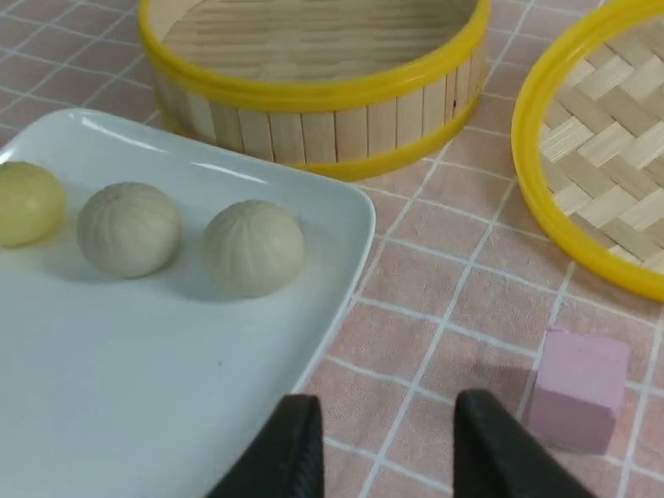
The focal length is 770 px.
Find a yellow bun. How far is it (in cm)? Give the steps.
Position in the image: (12, 197)
Edge pixels: (9, 161), (9, 246)
Span in the image = 246 - 161 = 85 px
Actual span: about 4.6 cm
Depth = focal length * actual span / span in the image = 770 * 4.6 / 85 = 41.7 cm
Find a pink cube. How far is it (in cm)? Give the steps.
Position in the image: (575, 404)
Edge pixels: (565, 446), (592, 334)
Span in the image = sqrt((592 - 565)^2 + (446 - 334)^2) = 115 px
Actual span: about 4.9 cm
Depth = focal length * actual span / span in the image = 770 * 4.9 / 115 = 32.8 cm
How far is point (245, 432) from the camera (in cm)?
33.9
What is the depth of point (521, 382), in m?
0.357
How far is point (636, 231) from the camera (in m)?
0.409
